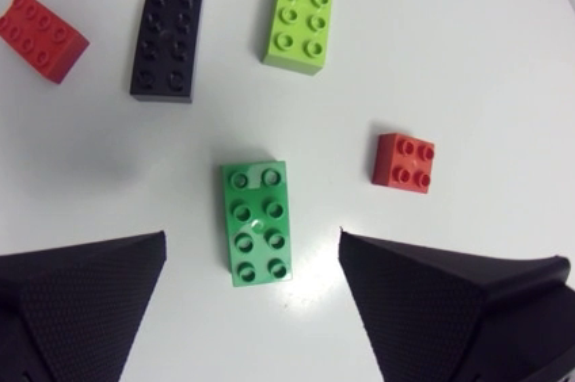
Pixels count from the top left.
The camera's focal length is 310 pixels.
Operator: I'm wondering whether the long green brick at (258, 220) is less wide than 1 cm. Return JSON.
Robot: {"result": false}
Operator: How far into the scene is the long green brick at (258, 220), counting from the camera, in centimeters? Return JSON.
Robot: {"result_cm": 15.1}
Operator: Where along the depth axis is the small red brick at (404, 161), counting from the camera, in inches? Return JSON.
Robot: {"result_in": 6.4}
